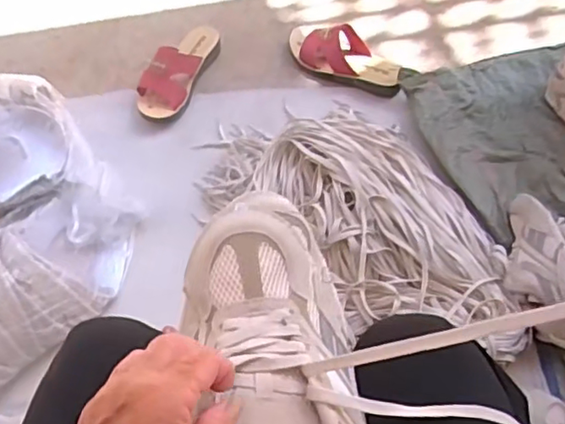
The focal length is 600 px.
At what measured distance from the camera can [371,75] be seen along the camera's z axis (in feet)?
3.56

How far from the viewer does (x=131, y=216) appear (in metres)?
0.95

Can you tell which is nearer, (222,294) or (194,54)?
(222,294)

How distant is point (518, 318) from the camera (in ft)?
1.07

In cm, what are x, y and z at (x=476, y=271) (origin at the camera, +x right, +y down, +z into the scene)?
(26.6, 8.1, 82.9)

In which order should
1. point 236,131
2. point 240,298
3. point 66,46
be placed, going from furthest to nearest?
point 66,46
point 236,131
point 240,298

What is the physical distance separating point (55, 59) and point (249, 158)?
19.12 inches

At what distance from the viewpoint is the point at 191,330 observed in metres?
0.42

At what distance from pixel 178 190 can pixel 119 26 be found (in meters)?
0.44

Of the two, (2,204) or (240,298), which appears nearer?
(240,298)

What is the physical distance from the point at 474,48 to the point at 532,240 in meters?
0.51

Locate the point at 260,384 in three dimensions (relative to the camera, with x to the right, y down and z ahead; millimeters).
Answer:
(-14, 108, 377)

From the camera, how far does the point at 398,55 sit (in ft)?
3.80

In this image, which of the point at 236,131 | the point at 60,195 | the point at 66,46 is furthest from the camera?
the point at 66,46

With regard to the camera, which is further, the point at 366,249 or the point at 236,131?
the point at 236,131

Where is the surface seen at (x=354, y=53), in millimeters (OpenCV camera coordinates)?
(132, -288, 1100)

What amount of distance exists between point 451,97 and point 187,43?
495mm

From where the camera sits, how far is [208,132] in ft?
3.46

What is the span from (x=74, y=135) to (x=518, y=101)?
0.77 meters

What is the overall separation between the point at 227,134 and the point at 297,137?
0.17 metres

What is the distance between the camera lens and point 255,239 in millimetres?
422

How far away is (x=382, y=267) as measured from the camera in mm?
837

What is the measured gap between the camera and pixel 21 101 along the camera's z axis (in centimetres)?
88.2
